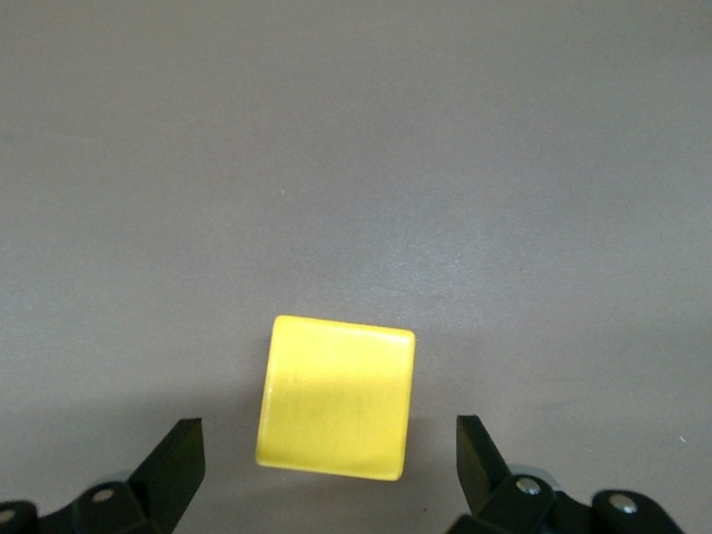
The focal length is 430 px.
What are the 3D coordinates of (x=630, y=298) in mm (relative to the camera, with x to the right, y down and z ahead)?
(123, 14, 193)

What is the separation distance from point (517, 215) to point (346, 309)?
0.090 meters

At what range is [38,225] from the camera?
0.638ft

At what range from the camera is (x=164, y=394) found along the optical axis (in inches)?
7.21

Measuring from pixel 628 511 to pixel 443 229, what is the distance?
0.419ft

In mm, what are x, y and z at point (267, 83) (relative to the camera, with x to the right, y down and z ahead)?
(-44, -90, 208)

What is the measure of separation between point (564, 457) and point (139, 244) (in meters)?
0.208

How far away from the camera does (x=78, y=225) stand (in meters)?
0.195

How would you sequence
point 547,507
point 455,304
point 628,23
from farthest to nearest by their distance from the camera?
point 628,23 > point 455,304 > point 547,507

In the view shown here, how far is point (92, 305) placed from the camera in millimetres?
189

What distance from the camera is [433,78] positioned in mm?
210

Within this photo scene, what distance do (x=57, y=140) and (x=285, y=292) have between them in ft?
0.431

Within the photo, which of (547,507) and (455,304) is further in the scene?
(455,304)

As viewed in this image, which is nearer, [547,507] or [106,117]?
[547,507]

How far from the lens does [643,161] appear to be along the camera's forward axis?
204mm

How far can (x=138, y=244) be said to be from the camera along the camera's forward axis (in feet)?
0.636

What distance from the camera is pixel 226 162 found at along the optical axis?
201mm

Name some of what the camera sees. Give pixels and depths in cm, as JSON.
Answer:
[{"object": "block", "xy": [335, 396], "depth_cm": 13.9}]
